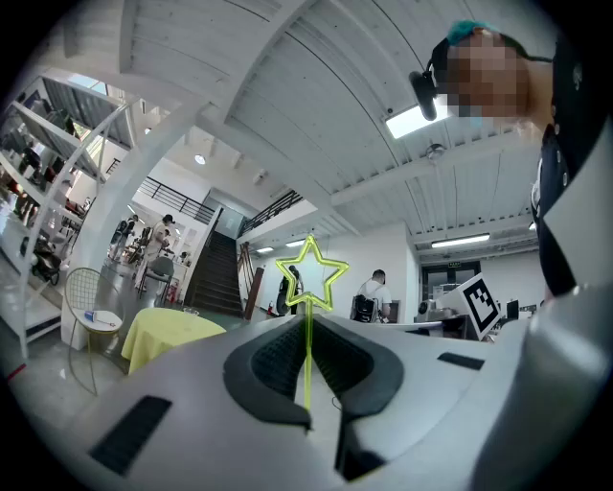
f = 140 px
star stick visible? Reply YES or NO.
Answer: YES
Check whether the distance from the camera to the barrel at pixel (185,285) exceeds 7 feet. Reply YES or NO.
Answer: not visible
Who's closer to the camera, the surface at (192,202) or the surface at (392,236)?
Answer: surface at (392,236)
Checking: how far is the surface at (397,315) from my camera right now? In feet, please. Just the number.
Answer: 6.3
